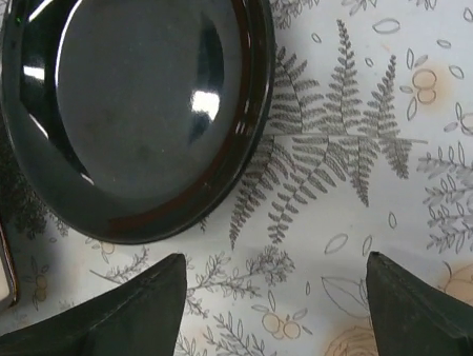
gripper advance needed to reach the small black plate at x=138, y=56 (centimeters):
9.4
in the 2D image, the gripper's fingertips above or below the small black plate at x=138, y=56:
below
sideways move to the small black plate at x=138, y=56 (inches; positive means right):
-2.5
